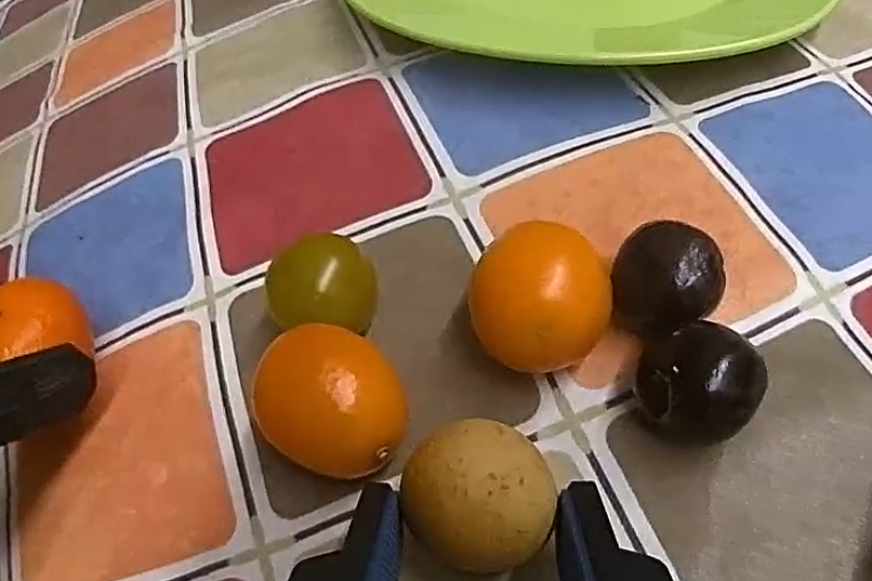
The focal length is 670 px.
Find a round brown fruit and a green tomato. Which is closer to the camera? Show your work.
Round brown fruit: at (480, 497), depth ≈ 11.2 cm
Green tomato: at (320, 282), depth ≈ 15.0 cm
Depths: 11.2 < 15.0
Answer: round brown fruit
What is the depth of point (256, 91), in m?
0.233
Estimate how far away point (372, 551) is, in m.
0.097
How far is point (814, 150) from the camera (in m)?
0.188
